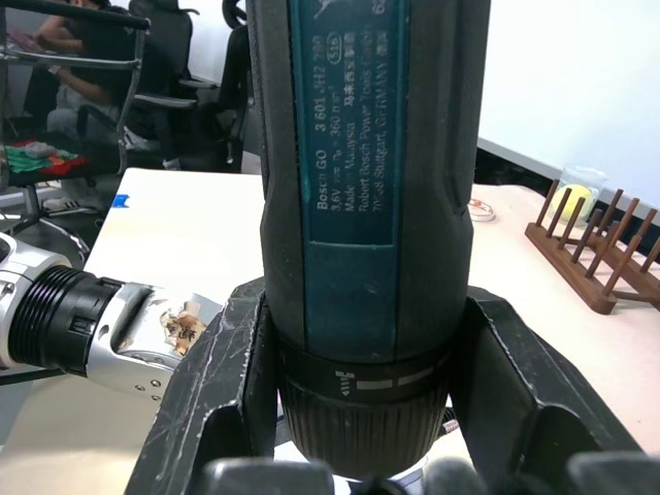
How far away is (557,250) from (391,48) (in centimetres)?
58.4

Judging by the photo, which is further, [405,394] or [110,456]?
[110,456]

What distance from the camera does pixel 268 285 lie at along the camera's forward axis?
72 millimetres

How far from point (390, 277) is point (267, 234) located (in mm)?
21

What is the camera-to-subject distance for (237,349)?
0.063m

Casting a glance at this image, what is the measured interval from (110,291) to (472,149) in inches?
8.70

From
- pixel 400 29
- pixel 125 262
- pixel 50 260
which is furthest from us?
pixel 125 262

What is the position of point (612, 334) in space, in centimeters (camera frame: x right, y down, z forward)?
(29.7, 9.5, 42.3)

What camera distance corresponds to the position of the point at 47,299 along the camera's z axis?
20.8cm

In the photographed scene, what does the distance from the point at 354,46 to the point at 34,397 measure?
12.40 inches

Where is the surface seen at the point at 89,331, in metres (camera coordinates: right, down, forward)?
(-0.124, 0.045, 0.207)

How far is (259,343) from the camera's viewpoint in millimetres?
66

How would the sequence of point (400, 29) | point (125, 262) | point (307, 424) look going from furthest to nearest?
point (125, 262) → point (307, 424) → point (400, 29)

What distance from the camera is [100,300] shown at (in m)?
0.216

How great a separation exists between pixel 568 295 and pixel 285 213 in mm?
517

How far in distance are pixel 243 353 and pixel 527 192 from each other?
879mm

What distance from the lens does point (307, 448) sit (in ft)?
0.270

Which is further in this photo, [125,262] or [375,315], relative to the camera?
[125,262]

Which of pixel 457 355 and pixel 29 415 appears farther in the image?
pixel 29 415

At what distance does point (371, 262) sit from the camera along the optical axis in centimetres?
6.1

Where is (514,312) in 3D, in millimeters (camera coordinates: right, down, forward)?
(33, 12, 73)

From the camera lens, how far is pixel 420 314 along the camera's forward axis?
0.066 metres

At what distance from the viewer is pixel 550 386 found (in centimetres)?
5.9
